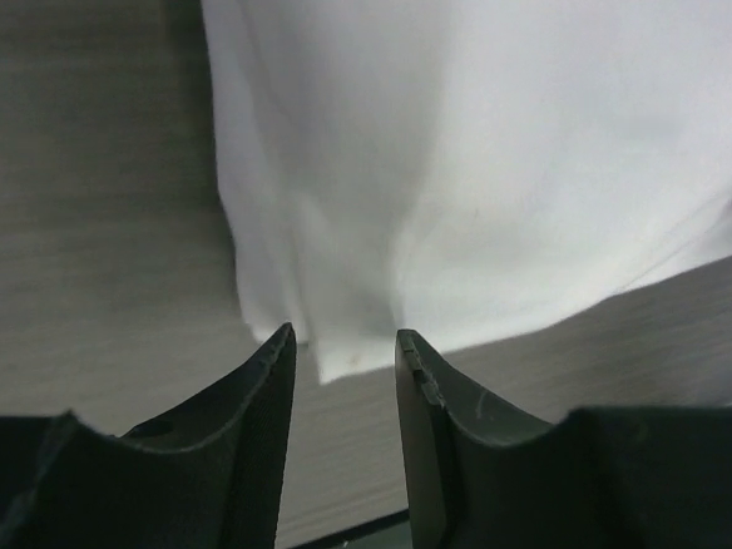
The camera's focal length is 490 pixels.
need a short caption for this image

Dark gripper poised at the corner of a white cloth.

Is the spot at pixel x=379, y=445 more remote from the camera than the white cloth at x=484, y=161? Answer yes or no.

yes

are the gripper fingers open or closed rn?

The gripper fingers are open, with a gap between them.

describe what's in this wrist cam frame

Two dark gripper fingers point at the corner of a piece of white fabric lying on a grey-brown surface with faint streaks.

